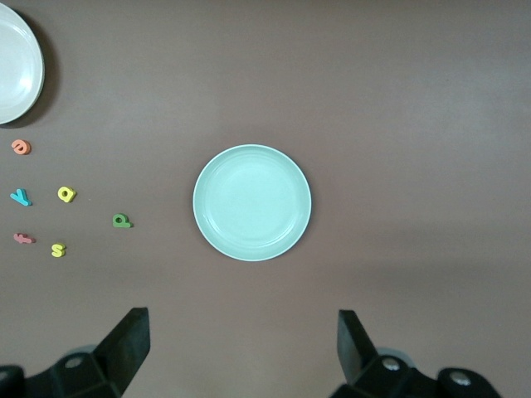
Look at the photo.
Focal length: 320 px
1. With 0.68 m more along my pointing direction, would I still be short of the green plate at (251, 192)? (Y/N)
N
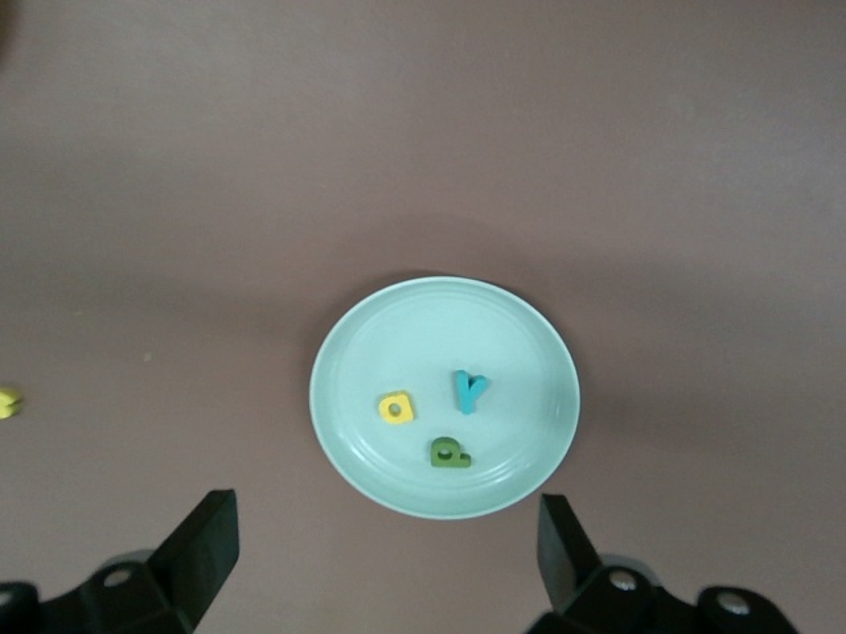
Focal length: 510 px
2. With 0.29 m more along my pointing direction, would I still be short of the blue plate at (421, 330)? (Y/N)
N
